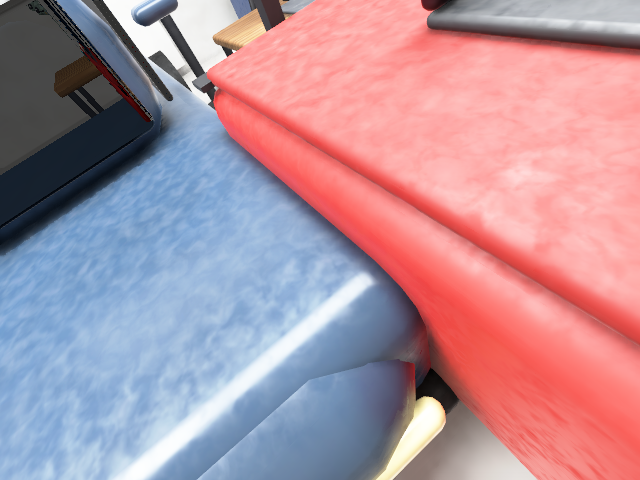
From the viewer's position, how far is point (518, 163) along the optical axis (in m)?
0.34

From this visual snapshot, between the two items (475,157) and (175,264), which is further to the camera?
(175,264)

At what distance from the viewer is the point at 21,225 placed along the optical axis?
1096 millimetres

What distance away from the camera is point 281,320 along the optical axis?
0.54 meters

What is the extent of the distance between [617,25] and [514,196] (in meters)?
0.30

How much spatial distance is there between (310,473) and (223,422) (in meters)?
0.16

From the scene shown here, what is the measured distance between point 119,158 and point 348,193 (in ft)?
3.49

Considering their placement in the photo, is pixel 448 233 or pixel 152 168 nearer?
pixel 448 233

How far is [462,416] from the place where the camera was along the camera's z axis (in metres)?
1.00

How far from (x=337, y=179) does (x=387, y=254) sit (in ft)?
0.54

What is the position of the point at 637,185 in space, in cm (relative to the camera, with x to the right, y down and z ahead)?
(30.5, -5.2, 28.5)

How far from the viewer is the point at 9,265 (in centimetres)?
99.3

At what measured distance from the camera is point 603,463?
338 millimetres

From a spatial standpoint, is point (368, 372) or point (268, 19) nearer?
point (368, 372)

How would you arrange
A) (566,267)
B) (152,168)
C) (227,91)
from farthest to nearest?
(152,168)
(227,91)
(566,267)

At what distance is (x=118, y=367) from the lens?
598 mm

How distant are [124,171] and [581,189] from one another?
1334 millimetres

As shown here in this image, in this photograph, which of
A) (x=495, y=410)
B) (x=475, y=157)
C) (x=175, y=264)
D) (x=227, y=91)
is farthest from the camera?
(x=227, y=91)

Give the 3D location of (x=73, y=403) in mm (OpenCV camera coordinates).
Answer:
(-482, 320, 581)

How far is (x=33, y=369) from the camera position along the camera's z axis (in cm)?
67.1

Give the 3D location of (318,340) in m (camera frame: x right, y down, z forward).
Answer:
(-0.003, 0.173, 0.510)

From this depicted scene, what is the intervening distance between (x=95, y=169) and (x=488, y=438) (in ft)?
5.41

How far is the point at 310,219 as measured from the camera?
0.68 m
